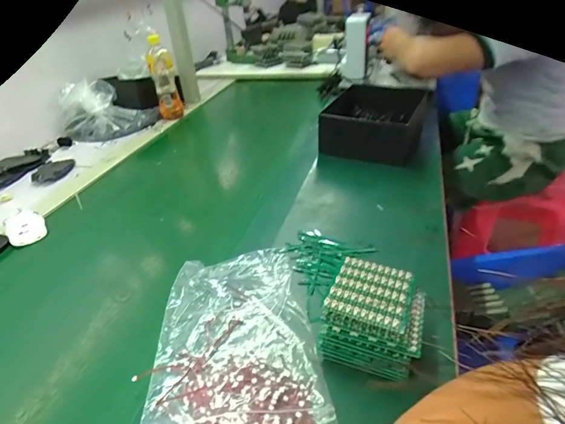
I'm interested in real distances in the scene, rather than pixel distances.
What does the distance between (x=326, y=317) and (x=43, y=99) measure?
1.005 metres

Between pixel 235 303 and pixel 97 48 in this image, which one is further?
pixel 97 48

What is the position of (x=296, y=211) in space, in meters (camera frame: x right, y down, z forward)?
(0.024, -0.001, 0.639)

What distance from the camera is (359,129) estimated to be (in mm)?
797

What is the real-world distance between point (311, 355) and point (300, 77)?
1.241 m

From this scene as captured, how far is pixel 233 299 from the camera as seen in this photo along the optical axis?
469mm

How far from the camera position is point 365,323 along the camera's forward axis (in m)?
0.363

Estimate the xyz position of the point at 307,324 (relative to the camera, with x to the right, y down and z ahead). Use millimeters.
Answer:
(29, 130, 432)

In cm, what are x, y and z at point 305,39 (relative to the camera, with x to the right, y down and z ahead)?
(10.5, -77.2, 168.6)

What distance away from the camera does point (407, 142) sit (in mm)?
741

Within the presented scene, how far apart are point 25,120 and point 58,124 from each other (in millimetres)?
74

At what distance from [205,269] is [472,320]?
64.7cm

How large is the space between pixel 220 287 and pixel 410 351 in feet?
0.780

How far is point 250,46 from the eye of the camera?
4.996 ft

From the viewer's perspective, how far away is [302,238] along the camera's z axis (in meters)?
0.572

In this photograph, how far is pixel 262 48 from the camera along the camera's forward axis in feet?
4.806

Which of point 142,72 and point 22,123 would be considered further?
point 142,72

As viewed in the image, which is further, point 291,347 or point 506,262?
point 506,262

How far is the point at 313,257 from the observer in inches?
20.90

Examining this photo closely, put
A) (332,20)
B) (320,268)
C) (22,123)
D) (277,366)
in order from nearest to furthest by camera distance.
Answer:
(277,366) < (320,268) < (22,123) < (332,20)

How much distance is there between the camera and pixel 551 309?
0.849 m

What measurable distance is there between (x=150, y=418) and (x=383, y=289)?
253 mm

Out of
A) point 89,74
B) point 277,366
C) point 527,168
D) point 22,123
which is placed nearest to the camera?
point 277,366
